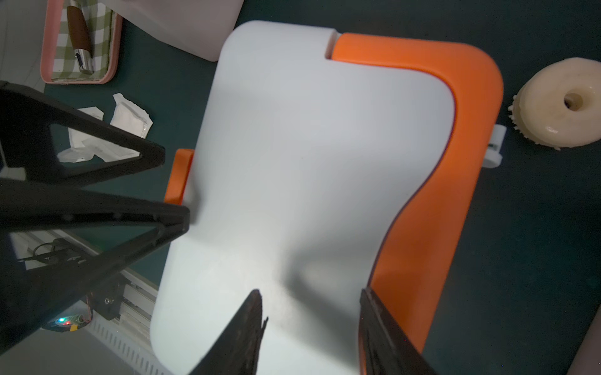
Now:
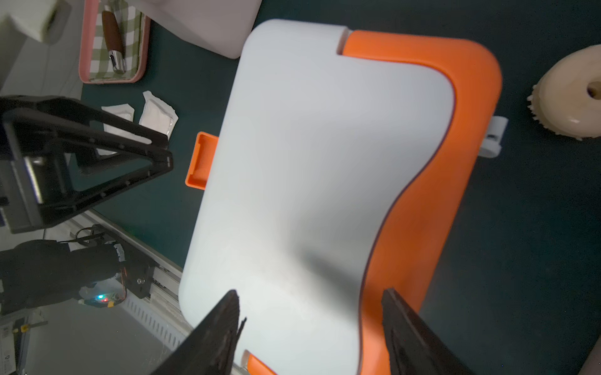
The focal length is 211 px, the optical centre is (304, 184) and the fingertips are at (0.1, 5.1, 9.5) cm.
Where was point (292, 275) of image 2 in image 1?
[282, 303]
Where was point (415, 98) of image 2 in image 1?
[410, 105]
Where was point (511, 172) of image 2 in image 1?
[493, 181]
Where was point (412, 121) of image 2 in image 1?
[407, 130]
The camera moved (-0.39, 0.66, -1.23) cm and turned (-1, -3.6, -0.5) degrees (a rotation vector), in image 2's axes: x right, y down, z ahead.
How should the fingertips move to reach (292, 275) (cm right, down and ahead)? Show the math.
In image 1: (282, 303)
Lens distortion: small
Corrected for the turn = (282, 303) rotated by (1, 3.6, 0.5) degrees = (294, 298)
Parallax in y = 298 - 275 = 23 px
Pixels from centre = 298 - 184 = 114 px
Depth = (focal length * move down - pixels from centre * move ahead) / parallax = (211 * 0.66 - 114 * (-1.23)) / 23 = (139.26 - (-140.22)) / 23 = 279.48 / 23 = 12.2 cm
Right of the camera: about -0.7 cm
Down from the camera: about 4.9 cm
From the fingertips = (right, down, depth) - fingertips = (-0.7, 4.9, 12.2) - (0.1, 5.1, 9.5) = (-0.8, -0.2, 2.7) cm
Would the fingertips close on that exact spot? no
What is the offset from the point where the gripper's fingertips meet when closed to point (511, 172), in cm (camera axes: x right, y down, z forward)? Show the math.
In image 1: (493, 181)
Lens distortion: small
Corrected for the turn = (493, 181) rotated by (1, 3.6, 0.5) degrees = (518, 179)
Parallax in x = 518 - 511 = 7 px, too small to triangulate
Estimated depth: about 21.3 cm
Right of the camera = (x - centre x) * depth / focal length = (511 - 304) * 21.3 / 211 = 20.9 cm
Down from the camera = (y - centre y) * depth / focal length = (172 - 184) * 21.3 / 211 = -1.2 cm
From the fingertips = (right, down, depth) - fingertips = (20.9, -1.2, 21.3) - (0.1, 5.1, 9.5) = (20.8, -6.3, 11.8) cm
Would the fingertips close on that exact spot? no
